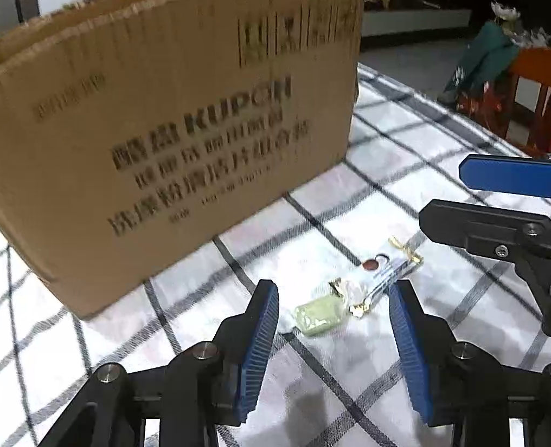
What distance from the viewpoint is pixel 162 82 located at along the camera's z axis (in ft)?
0.422

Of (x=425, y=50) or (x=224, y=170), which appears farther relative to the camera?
(x=425, y=50)

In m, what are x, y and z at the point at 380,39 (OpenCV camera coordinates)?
(0.830, -1.538, 2.366)

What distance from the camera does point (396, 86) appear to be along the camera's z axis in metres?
0.354

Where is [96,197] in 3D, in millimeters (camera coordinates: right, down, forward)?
(-86, -11, 141)

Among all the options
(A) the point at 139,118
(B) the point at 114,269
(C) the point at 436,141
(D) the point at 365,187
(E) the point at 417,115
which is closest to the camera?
(A) the point at 139,118

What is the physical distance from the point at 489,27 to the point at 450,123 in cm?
24.0

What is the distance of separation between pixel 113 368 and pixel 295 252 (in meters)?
0.147

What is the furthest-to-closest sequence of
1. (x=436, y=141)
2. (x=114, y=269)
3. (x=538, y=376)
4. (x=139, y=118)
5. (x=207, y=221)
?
(x=436, y=141) → (x=207, y=221) → (x=114, y=269) → (x=139, y=118) → (x=538, y=376)

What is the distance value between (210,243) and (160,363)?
0.283ft

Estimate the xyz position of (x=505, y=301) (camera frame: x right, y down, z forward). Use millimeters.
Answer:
(140, 52, 167)

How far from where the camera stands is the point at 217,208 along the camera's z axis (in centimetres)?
20.3

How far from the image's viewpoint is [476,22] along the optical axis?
8.710ft

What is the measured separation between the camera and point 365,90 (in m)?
0.351

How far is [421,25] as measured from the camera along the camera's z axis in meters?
2.315

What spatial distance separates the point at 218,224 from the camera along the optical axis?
213 millimetres

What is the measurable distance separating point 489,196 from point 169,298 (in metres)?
0.247

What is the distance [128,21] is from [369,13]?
8.099ft

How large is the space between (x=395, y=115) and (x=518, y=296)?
218 mm

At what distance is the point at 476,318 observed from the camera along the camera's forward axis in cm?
16.4

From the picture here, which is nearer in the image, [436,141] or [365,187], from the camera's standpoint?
[365,187]

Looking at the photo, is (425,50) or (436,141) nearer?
(436,141)

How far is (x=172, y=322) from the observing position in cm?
18.2
